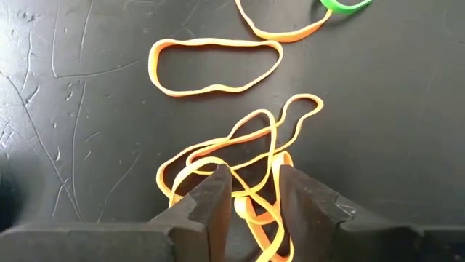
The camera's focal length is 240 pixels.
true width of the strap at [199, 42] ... 0.029 metres
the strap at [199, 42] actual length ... 0.072 metres
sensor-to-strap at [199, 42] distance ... 0.132 metres
